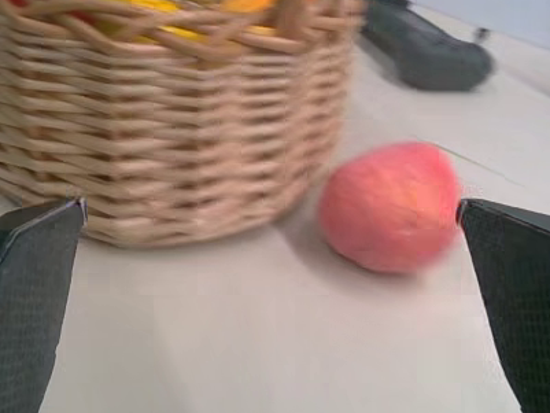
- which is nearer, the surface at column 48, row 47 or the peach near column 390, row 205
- the surface at column 48, row 47
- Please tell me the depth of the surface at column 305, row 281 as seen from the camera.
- 9.9 in
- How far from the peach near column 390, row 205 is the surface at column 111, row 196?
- 4.8 in
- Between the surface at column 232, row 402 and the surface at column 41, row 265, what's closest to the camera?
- the surface at column 41, row 265
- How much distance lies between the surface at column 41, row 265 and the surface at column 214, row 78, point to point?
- 5.1 in
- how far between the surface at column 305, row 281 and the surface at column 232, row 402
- 2.9 in
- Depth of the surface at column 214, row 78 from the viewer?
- 7.6 in
